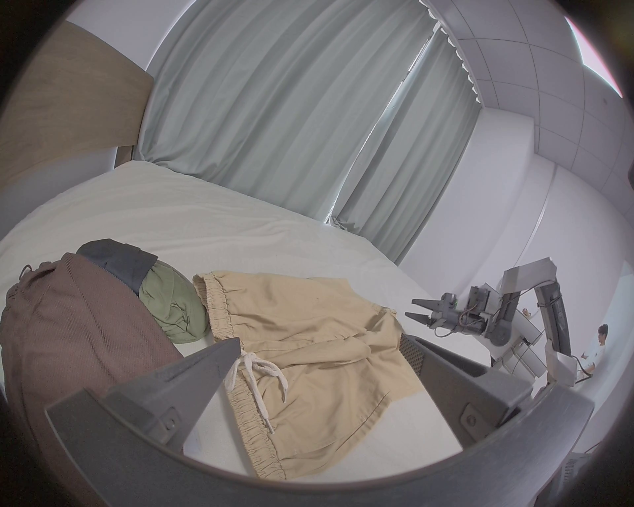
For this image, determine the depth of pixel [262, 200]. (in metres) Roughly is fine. 1.13 m.
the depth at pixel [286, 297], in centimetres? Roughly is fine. 33 cm.
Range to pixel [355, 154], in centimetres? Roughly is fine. 119 cm.
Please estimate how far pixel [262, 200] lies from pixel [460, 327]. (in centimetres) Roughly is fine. 123 cm.
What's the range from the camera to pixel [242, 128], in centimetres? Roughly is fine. 82 cm.
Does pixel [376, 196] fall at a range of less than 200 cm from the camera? Yes.
